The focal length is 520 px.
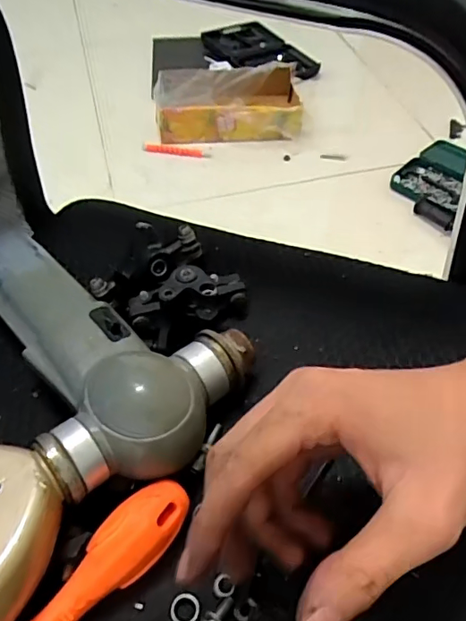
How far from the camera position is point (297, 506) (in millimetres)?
245

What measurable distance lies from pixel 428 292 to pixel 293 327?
109mm

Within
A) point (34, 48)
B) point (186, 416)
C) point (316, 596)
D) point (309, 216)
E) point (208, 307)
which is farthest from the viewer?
point (34, 48)

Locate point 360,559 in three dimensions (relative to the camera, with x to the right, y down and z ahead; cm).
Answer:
(4.4, 8.5, 17.9)

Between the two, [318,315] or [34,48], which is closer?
[318,315]

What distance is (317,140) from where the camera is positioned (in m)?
1.292

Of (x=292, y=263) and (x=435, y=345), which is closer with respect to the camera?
(x=435, y=345)

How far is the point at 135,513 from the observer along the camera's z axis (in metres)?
0.265

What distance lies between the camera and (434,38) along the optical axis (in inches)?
10.68

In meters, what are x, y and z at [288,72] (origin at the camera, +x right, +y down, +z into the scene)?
(0.139, -0.596, 1.298)

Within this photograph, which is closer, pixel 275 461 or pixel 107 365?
pixel 275 461

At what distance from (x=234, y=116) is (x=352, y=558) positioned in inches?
44.71

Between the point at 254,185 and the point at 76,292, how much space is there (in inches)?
39.72

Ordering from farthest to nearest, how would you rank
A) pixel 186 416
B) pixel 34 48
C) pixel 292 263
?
1. pixel 34 48
2. pixel 292 263
3. pixel 186 416

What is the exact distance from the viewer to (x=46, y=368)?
315 millimetres

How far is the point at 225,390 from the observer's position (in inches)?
12.38

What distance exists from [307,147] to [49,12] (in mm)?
729

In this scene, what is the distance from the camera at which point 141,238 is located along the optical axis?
0.373 metres

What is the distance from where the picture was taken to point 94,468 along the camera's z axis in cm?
26.9

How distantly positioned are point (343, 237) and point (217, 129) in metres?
0.388

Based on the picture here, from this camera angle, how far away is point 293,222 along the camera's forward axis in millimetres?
1174

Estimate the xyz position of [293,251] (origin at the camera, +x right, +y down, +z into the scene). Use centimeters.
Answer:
(4.8, -4.7, 41.3)

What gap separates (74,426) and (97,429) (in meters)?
0.014
